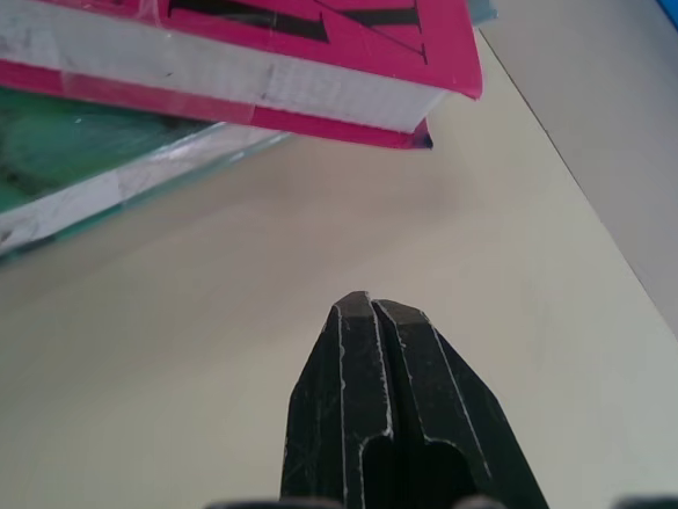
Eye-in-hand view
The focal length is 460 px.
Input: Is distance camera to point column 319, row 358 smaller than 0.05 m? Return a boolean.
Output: false
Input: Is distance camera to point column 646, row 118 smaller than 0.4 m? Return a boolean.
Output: true
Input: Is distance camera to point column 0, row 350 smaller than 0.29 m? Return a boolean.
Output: true
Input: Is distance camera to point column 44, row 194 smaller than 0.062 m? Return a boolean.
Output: false
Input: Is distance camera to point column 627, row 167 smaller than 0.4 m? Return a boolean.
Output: true
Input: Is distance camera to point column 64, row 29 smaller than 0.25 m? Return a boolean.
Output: true
